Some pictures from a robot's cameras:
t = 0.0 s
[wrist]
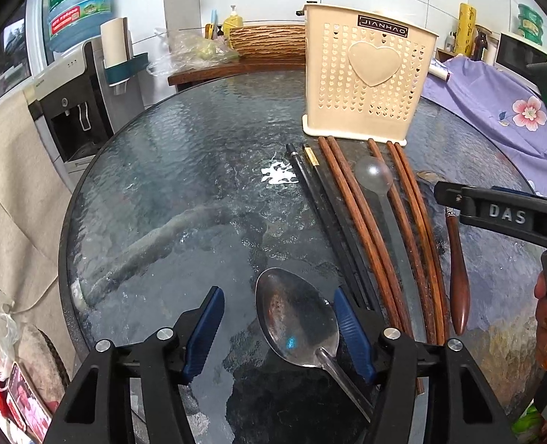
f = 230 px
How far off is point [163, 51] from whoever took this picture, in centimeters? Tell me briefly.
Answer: Somewhere near 59.1cm.
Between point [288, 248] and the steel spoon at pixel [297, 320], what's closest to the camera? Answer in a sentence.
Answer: The steel spoon at pixel [297, 320] is in front.
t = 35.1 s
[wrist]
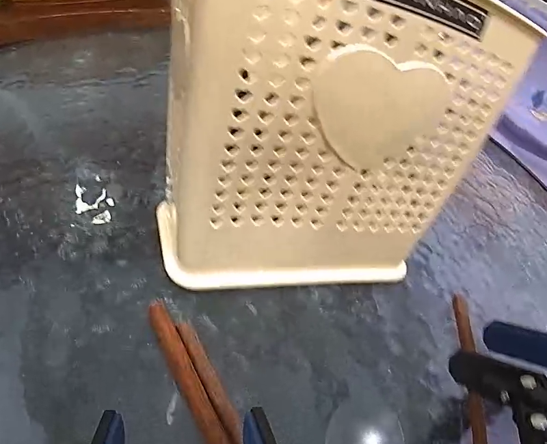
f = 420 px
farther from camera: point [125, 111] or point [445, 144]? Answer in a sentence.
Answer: Point [125, 111] is more distant.
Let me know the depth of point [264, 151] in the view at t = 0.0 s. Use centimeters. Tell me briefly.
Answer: 23.1cm, roughly.
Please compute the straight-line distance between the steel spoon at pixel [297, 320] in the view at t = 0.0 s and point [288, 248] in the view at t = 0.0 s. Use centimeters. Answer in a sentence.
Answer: It's about 5.6cm.
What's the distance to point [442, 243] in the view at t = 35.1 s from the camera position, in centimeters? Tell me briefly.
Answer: Somewhere near 27.4cm.
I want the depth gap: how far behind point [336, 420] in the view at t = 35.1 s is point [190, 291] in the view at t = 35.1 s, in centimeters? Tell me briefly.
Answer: About 3.1cm further away.
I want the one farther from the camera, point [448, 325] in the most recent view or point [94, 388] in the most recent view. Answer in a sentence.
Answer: That's point [448, 325] in the most recent view.
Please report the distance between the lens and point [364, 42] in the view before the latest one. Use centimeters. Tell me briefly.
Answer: Roughly 15.7cm from the viewpoint.
